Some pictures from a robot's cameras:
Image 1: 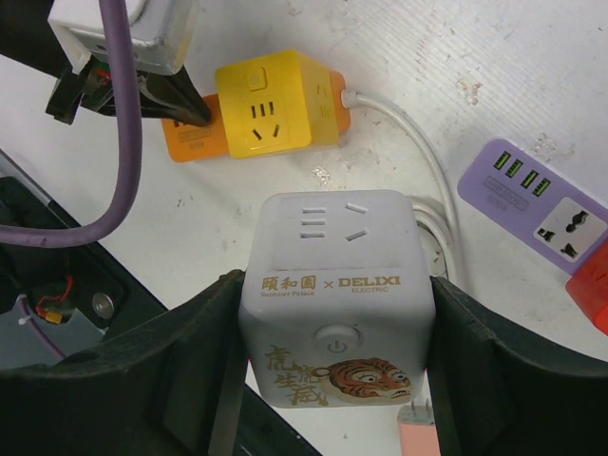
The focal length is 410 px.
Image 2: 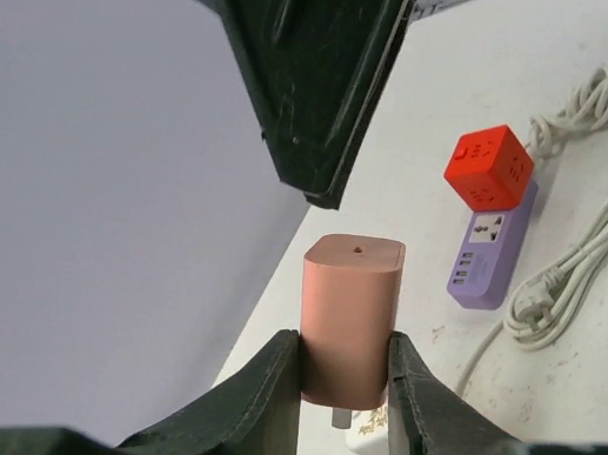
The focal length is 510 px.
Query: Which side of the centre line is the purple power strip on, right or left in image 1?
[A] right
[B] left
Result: [A]
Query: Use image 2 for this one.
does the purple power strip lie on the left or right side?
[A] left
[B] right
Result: [B]
